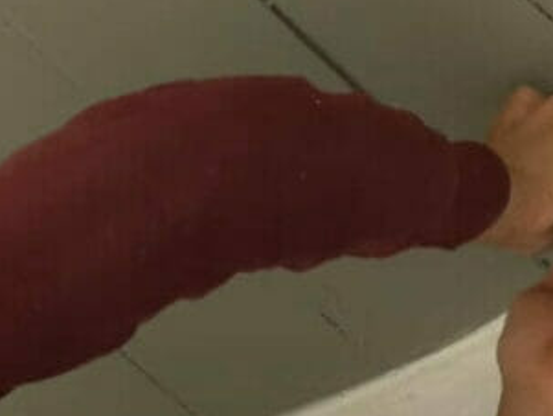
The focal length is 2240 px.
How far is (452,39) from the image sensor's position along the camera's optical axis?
6.02 feet

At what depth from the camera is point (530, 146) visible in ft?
5.93

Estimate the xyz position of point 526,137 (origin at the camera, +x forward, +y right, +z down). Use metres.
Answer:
(1.81, 0.20, -0.06)

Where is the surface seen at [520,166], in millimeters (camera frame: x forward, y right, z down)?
(1795, 196, -33)

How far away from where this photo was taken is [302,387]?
213cm

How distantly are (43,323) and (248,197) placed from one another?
16cm

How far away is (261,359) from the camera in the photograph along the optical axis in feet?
6.90

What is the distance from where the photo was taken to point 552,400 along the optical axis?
6.09 ft

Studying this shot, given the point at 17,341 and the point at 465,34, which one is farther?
the point at 465,34

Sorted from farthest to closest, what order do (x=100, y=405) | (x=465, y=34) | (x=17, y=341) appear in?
(x=100, y=405) > (x=465, y=34) > (x=17, y=341)

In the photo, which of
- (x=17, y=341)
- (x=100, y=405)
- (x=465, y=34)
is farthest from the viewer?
(x=100, y=405)

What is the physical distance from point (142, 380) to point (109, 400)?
46 mm

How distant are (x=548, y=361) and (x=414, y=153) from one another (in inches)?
13.0

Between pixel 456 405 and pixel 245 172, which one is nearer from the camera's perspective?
pixel 245 172

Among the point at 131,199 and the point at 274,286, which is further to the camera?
the point at 274,286

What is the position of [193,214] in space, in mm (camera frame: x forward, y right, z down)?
(1483, -54, 4)

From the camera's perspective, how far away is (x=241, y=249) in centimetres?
152

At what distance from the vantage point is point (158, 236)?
57.9 inches

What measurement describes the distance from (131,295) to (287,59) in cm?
45

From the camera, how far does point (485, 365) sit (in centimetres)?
203

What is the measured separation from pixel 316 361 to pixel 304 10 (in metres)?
0.41

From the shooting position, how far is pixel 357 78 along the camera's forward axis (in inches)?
73.6

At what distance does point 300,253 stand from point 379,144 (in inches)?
3.8
